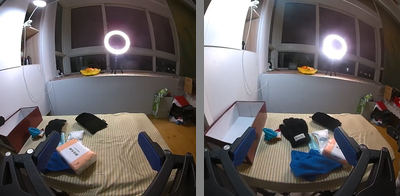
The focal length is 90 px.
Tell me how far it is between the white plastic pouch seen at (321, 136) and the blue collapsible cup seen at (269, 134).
21.4 cm
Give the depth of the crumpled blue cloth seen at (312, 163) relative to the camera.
21.6 cm
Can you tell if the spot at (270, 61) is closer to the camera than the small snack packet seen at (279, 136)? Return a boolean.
false
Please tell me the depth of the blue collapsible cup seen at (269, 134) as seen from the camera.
31.6 cm
